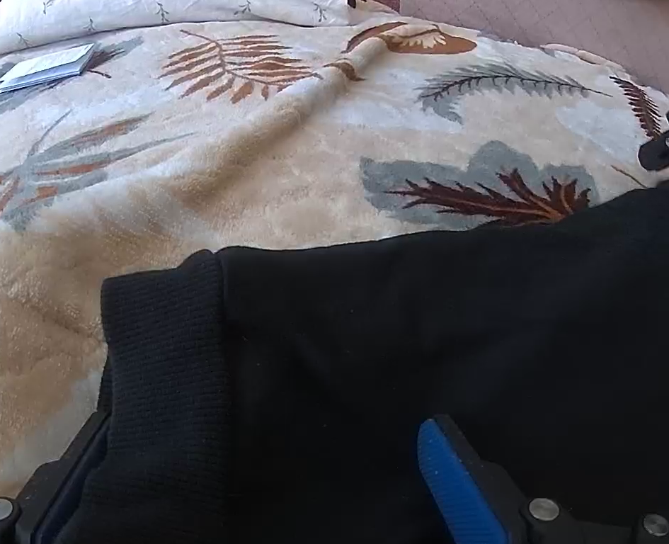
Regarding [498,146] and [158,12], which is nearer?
[498,146]

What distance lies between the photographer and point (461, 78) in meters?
0.315

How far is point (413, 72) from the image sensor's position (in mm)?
317

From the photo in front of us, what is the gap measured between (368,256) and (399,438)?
0.187 ft

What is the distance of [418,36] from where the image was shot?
1.294 ft

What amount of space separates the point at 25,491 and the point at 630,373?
0.598ft

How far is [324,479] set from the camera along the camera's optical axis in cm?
10.3

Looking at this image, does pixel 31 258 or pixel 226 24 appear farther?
pixel 226 24

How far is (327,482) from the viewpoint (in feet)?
0.337

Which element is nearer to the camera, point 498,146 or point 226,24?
point 498,146

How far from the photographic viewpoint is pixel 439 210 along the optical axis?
0.194 meters

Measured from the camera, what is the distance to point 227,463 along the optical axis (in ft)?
0.299

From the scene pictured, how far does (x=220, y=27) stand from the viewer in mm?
351

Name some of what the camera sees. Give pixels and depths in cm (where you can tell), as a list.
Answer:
- small booklet [47, 68]: 28.2 cm
- leaf-patterned blanket [131, 163]

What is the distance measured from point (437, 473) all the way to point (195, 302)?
7.6 cm

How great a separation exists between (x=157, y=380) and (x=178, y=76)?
0.837ft

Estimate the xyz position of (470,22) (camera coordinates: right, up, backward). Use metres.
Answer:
(0.184, 0.319, -0.475)

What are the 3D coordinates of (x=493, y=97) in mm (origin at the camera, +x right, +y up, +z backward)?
(125, 134, -301)
